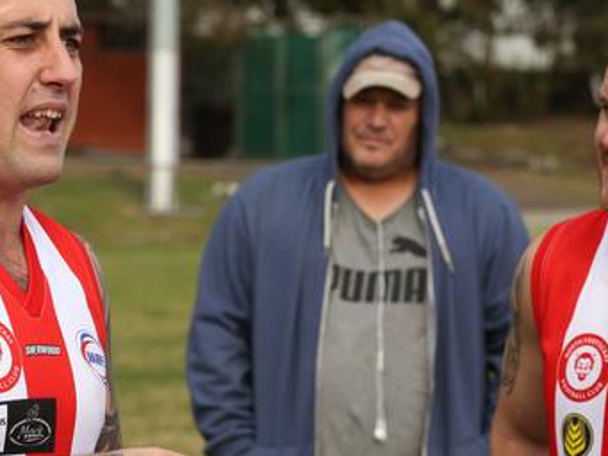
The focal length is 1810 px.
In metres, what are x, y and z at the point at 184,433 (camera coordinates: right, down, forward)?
(-0.79, 1.36, 11.90)

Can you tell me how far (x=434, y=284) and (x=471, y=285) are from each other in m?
0.13

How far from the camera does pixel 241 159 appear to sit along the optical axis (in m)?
37.1

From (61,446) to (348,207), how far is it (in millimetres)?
2775

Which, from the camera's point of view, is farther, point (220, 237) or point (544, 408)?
point (220, 237)

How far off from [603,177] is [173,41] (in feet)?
77.2

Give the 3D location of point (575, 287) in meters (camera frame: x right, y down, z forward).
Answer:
(0.67, 0.15, 4.47)

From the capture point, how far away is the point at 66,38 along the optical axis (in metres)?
3.85

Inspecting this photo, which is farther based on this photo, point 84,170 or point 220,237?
point 84,170

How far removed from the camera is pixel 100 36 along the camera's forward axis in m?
38.6

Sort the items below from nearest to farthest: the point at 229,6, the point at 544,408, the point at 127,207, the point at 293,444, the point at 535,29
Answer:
the point at 544,408 < the point at 293,444 < the point at 127,207 < the point at 229,6 < the point at 535,29

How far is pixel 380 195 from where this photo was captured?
20.7 feet

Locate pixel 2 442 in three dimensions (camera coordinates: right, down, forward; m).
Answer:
(-0.59, 0.42, 3.50)

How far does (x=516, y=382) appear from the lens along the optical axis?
15.6ft

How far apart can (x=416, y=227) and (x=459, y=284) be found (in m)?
0.28

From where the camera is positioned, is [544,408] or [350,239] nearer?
[544,408]

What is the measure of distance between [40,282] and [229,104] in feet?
117

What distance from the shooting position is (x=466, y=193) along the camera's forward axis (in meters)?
6.30

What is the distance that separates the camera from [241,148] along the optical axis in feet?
123

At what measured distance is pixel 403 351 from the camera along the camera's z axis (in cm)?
609

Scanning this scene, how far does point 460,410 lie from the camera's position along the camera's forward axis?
6014 millimetres

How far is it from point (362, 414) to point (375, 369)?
0.16m

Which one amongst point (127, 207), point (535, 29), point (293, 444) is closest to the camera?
point (293, 444)
